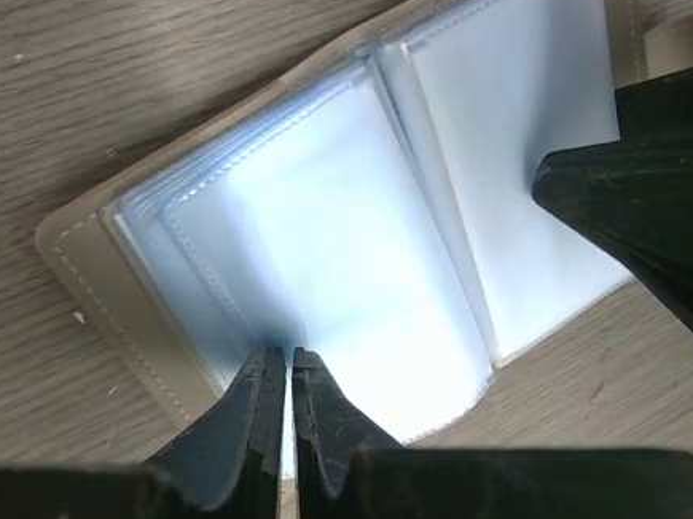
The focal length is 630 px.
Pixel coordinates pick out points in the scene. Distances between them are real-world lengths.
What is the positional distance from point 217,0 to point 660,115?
113 millimetres

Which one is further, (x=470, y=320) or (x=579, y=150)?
(x=470, y=320)

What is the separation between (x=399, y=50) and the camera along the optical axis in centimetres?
14.1

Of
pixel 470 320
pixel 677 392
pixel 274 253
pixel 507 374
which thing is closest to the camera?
pixel 274 253

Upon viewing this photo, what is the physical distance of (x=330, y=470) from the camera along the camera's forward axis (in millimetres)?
74

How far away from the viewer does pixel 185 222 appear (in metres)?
0.128

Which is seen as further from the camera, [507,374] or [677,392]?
[677,392]

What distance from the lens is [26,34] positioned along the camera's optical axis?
0.361 ft

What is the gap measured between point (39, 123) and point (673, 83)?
0.143 m

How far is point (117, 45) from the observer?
0.118 meters

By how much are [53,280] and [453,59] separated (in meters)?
0.102

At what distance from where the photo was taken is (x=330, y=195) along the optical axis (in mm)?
142

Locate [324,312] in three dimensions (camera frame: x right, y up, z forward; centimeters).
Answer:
(-0.6, -1.3, 15.1)

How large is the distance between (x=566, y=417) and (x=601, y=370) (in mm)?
21

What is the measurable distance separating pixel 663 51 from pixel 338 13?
0.334ft

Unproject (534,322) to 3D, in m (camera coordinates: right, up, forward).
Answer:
(0.056, -0.019, 0.193)

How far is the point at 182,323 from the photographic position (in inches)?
5.39

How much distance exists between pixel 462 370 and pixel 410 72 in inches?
3.38

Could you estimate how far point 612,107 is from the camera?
17.7cm

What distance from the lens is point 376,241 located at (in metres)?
0.152

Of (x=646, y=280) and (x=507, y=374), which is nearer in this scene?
(x=646, y=280)

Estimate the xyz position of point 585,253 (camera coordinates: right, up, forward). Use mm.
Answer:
(70, 1, 190)

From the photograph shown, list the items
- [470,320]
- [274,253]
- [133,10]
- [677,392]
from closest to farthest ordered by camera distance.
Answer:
[133,10]
[274,253]
[470,320]
[677,392]
